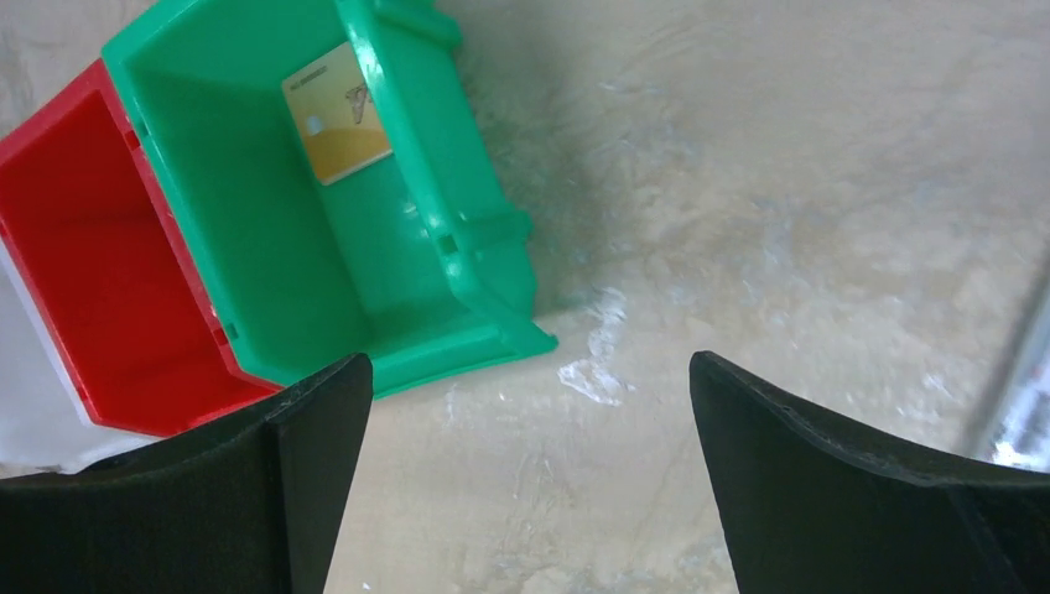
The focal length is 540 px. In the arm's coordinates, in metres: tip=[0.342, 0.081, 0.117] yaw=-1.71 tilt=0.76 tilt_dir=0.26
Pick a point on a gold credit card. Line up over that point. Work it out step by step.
Gold credit card: pixel (326, 92)
Spot straight below the gripper: (613, 293)
Gap right in the image ≈ -0.145 m
Gap up in the image ≈ 0.095 m
Image right, in the arm's axes = (cos(yaw), sin(yaw)) = (cos(-1.71), sin(-1.71)) = (-0.139, -0.990)
Image up, in the arm's axes = (-sin(yaw), cos(yaw)) = (0.990, -0.139)
Move = gap right × image right + gap up × image up = -0.145 × (-0.139, -0.990) + 0.095 × (0.990, -0.139) = (0.114, 0.130) m
Target = tip + move = (0.342, 0.081) + (0.114, 0.130) = (0.456, 0.211) m
Distance to move = √(0.114² + 0.130²) = 0.173 m
Already lined up (within 0.02 m)? 0.173 ≥ 0.02, so no
